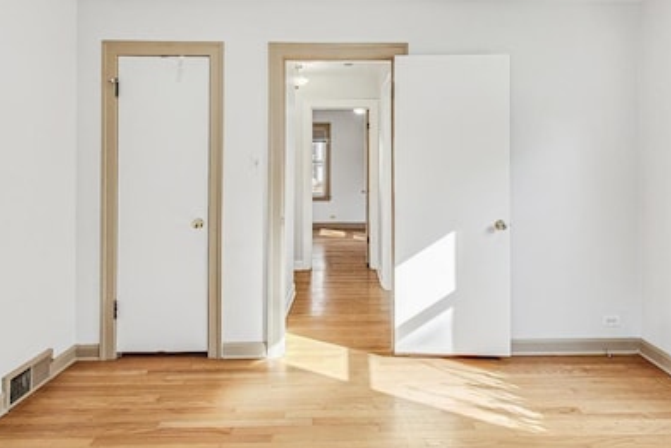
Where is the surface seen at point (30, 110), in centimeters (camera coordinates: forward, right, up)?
(283, -170, 65)

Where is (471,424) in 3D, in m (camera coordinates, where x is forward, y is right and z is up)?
(2.48, 0.67, -0.97)

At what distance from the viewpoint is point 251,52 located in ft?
10.5

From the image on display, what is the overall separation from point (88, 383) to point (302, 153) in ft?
12.0

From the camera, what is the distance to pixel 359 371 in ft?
10.3

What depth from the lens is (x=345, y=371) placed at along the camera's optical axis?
315 cm

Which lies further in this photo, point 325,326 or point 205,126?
point 325,326

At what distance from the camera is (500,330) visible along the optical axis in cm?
323

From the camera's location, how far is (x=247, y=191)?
3285mm

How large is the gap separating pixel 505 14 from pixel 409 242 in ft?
5.45

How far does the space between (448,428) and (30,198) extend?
2560 millimetres

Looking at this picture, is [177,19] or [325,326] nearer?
[177,19]

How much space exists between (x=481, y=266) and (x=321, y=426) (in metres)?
1.42

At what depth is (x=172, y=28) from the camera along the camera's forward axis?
319 cm

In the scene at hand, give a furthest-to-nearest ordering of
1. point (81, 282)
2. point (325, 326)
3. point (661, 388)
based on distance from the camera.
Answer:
point (325, 326), point (81, 282), point (661, 388)

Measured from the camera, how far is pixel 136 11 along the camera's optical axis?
318 centimetres

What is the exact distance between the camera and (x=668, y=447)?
225cm

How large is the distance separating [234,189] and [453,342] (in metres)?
1.75

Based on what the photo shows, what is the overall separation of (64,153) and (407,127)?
217 cm

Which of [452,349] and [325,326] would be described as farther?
[325,326]

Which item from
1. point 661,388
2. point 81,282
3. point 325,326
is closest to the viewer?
point 661,388

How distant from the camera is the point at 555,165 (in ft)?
10.5

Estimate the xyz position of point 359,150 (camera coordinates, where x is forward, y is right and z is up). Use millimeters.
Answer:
(9992, 512, 1540)
